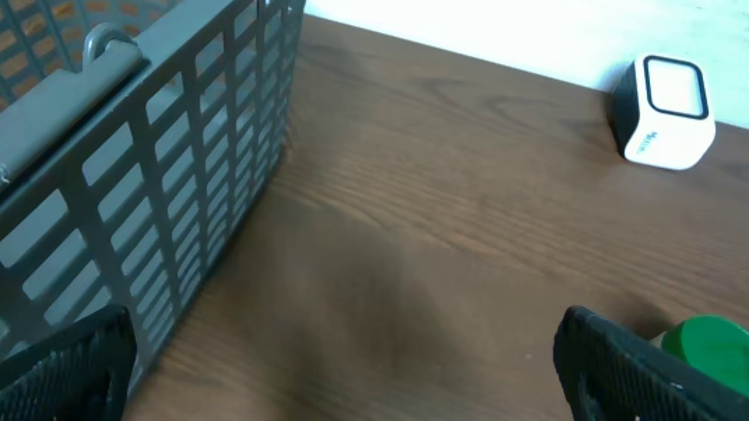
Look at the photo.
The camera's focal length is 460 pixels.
**Question:** Find the gripper displacement, left-right and up-down in the camera view, that aligns it with the green lid seen at (709, 341).
**Answer:** right by 25.1 cm / down by 16.8 cm

**Question:** Is the basket seen at (78, 189) to your left, gripper-wise?
**Answer:** yep

